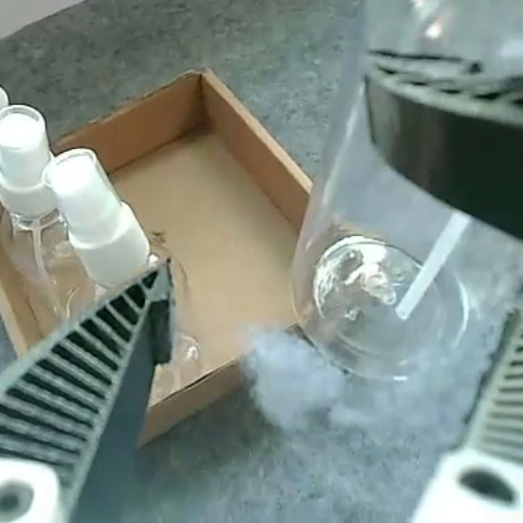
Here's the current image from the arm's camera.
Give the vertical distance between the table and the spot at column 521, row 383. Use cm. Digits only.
19.4
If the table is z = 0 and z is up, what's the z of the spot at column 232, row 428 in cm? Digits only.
0.0
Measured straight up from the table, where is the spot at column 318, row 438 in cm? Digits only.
0.0
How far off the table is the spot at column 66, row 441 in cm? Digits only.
20.1
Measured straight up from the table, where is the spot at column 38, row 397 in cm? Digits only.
20.0
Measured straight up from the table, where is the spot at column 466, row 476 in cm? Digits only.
20.7
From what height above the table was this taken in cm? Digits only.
28.9
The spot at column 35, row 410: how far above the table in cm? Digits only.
20.0
